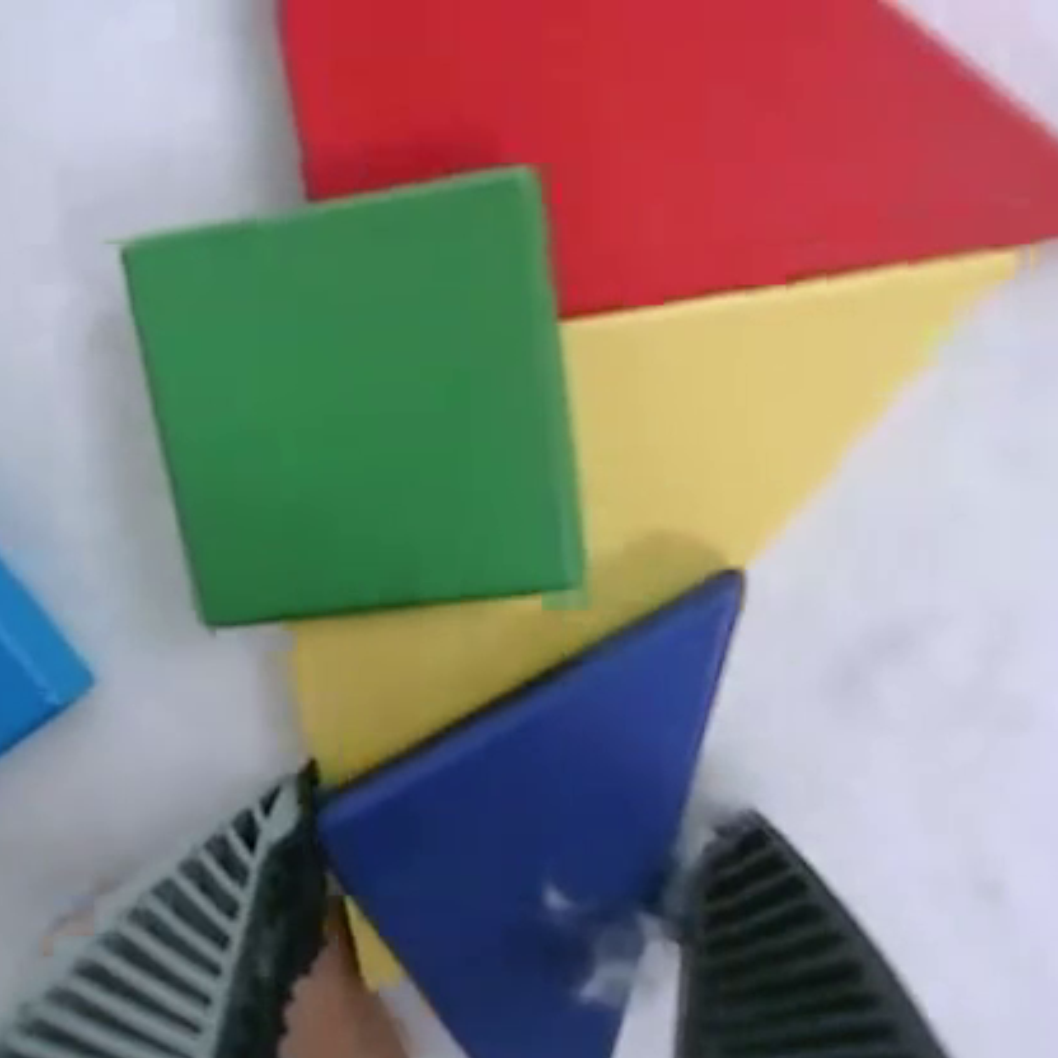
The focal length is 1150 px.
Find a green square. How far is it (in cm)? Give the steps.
Position in the image: (357, 398)
Opposite edges: (328, 202), (382, 610)
Apparent size = sqrt((382 - 328)^2 + (610 - 202)^2) = 412 px
Actual size ≈ 3.4 cm
Distance from the camera = focal length * actual size / apparent size = 1150 * 3.4 / 412 = 9.5 cm
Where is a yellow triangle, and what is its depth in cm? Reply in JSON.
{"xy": [726, 423], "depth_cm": 10.2}
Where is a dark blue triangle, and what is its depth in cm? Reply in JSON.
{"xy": [532, 838], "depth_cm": 11.4}
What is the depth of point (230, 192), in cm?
10.9
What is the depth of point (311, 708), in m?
0.117
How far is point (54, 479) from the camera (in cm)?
12.1
